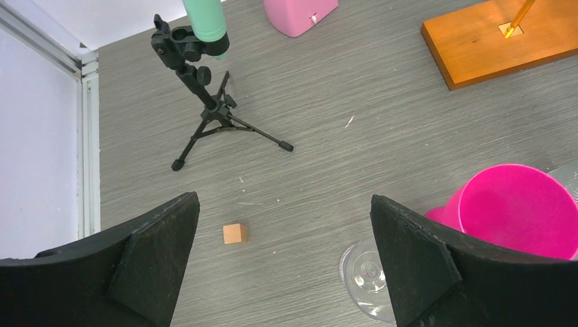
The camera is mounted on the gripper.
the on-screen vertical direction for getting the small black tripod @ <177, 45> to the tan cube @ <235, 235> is down
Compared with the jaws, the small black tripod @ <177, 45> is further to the left in the image.
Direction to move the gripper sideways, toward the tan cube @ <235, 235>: left.
